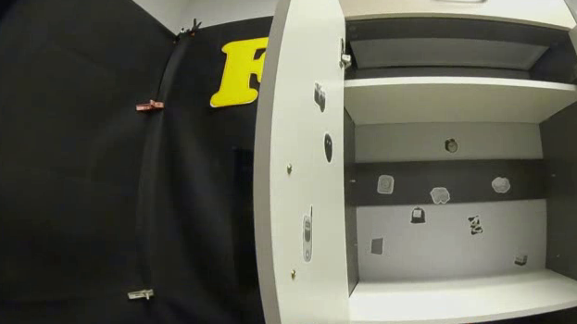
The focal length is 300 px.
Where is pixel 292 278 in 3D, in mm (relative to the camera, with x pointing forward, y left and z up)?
(231, 2, -108)

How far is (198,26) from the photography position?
1.207 meters

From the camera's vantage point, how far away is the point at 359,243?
0.654 meters

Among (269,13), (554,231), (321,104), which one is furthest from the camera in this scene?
(269,13)

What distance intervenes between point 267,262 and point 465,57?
70.1 centimetres

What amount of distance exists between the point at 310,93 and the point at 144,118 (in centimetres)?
89.1

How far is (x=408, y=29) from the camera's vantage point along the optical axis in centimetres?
52.7

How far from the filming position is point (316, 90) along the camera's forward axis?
341 mm

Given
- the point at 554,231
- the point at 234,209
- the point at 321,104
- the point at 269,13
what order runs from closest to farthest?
the point at 321,104, the point at 554,231, the point at 234,209, the point at 269,13

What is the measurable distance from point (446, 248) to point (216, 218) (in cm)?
69.2

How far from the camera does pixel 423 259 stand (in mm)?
595

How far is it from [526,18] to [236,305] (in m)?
1.164

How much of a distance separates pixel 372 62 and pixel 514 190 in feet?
1.674

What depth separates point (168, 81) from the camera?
1094mm

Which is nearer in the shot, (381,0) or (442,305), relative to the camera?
(442,305)

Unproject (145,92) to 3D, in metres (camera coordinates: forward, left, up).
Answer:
(1.011, 0.564, 0.302)

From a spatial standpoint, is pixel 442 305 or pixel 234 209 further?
pixel 234 209

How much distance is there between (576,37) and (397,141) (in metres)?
0.504

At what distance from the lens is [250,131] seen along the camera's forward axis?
0.991 metres

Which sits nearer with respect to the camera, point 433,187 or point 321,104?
point 321,104

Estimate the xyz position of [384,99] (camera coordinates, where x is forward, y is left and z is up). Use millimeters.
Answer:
(546, -181, 142)

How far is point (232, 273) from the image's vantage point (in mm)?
879

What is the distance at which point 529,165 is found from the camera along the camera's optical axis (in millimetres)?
534
